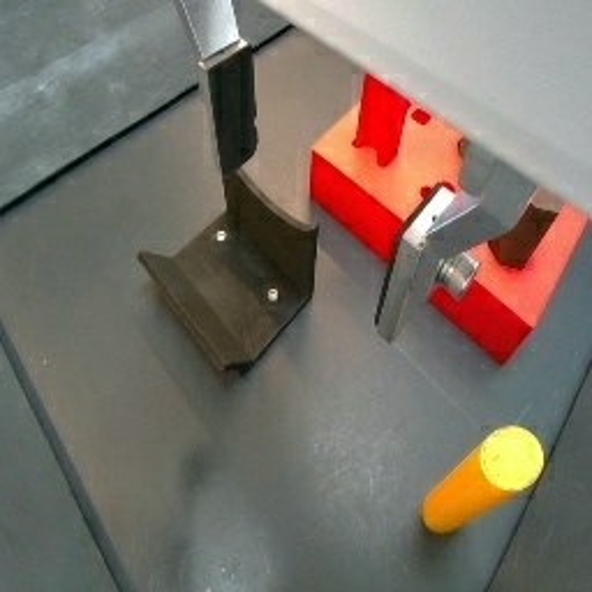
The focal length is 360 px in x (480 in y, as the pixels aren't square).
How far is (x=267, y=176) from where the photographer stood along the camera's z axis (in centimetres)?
41.6

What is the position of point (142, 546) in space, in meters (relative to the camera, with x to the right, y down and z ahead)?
(-0.104, 0.134, 0.254)

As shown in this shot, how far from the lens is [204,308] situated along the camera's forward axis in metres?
0.32

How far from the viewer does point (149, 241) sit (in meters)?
0.37

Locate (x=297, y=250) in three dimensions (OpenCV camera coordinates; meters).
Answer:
(0.007, -0.029, 0.315)

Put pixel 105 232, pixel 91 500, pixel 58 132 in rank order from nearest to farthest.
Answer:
1. pixel 91 500
2. pixel 105 232
3. pixel 58 132

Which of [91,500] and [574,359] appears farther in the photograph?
[574,359]

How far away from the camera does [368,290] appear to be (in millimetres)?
349

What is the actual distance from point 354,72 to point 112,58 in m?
0.32

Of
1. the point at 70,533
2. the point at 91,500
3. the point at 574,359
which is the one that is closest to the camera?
the point at 70,533

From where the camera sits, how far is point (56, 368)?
31.2 centimetres

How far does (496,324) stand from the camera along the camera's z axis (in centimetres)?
30.0

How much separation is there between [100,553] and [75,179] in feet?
1.03

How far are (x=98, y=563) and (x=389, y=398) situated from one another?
9.11 inches

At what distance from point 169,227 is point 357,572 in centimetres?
29.6

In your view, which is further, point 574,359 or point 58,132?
point 58,132

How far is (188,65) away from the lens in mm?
479

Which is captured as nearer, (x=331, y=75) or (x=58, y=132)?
(x=58, y=132)

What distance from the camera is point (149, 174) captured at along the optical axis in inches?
16.43

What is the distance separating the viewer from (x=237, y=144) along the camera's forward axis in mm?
170

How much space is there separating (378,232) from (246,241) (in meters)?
0.13

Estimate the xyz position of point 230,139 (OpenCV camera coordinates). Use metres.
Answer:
(-0.027, -0.054, 0.167)

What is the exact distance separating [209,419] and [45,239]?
0.786 feet
